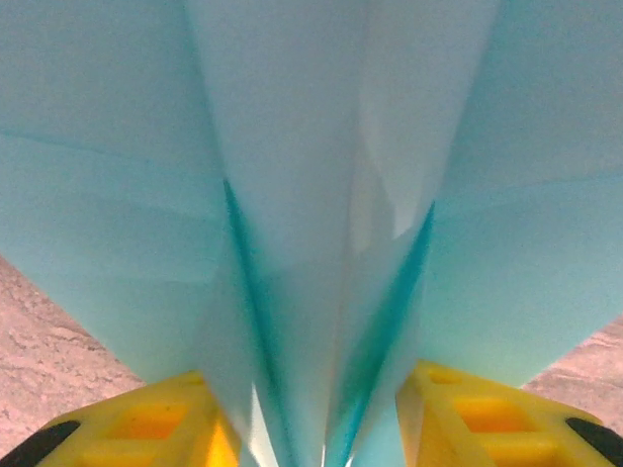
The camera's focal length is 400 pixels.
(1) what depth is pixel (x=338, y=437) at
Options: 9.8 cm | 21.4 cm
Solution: 9.8 cm
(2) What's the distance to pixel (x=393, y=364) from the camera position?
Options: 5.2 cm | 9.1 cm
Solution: 9.1 cm
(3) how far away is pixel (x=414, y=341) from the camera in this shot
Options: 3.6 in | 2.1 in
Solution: 3.6 in
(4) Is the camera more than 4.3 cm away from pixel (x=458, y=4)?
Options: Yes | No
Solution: Yes
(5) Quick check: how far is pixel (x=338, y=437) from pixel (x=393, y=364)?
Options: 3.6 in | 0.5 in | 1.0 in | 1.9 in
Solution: 1.0 in
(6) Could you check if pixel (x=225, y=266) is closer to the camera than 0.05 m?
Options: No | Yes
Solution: No
